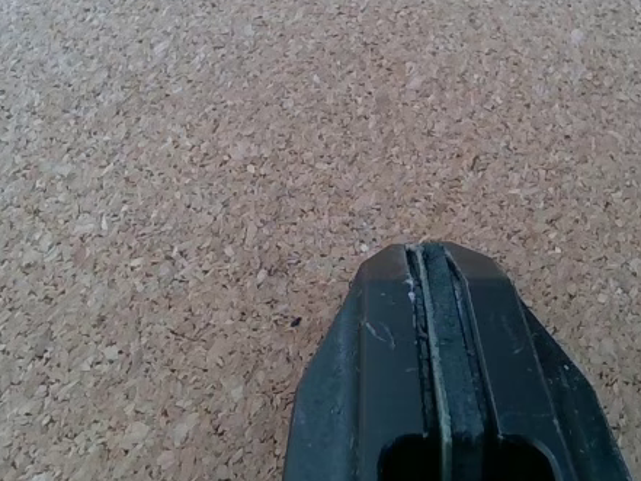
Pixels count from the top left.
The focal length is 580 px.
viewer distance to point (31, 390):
10.1 centimetres
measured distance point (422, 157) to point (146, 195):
5.7 centimetres
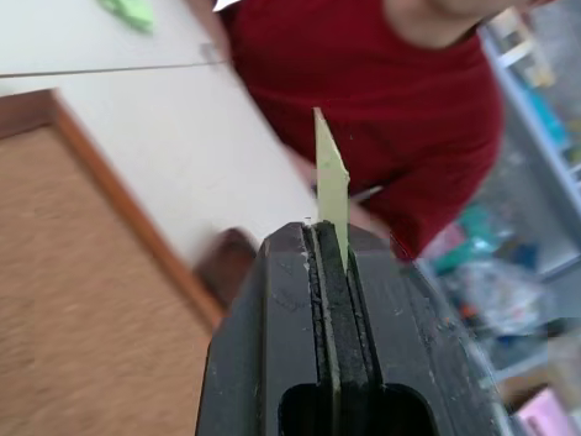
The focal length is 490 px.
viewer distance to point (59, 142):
23.4 centimetres
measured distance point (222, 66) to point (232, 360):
61.1 centimetres
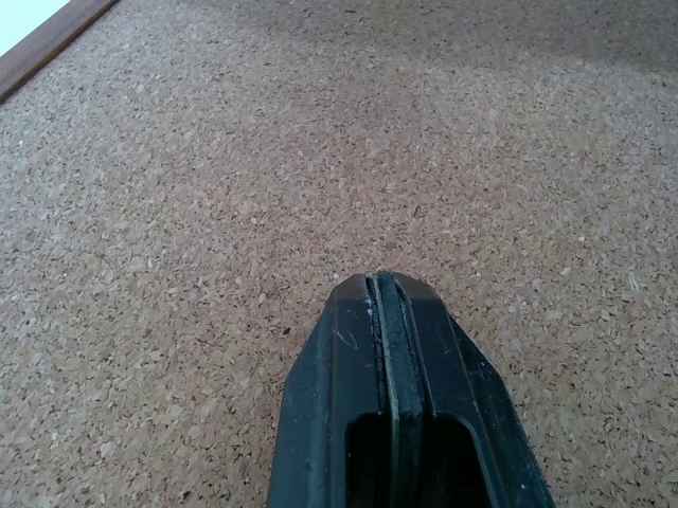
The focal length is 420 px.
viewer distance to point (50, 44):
17.2 centimetres
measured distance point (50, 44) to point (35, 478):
16.9 centimetres
